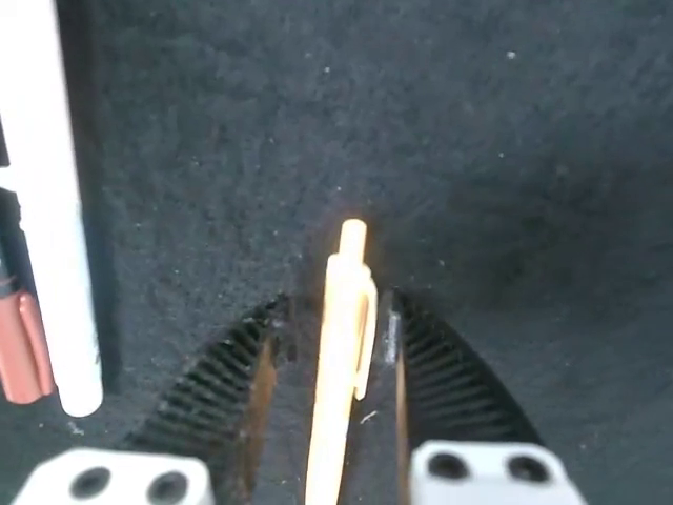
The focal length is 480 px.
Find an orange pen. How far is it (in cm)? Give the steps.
Pixel: (343, 357)
Edges: (318, 360), (369, 365)
Size in the image = sqrt((369 - 318)^2 + (365 - 360)^2) = 51 px
Actual size: about 1.4 cm
Depth = focal length * actual size / size in the image = 480 * 1.4 / 51 = 13.2 cm
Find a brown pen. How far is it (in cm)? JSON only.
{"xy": [17, 348], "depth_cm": 13.0}
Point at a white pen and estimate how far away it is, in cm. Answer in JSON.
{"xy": [57, 210], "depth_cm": 10.8}
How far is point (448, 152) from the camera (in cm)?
10.5
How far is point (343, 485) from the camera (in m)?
0.17
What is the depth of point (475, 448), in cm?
7.9
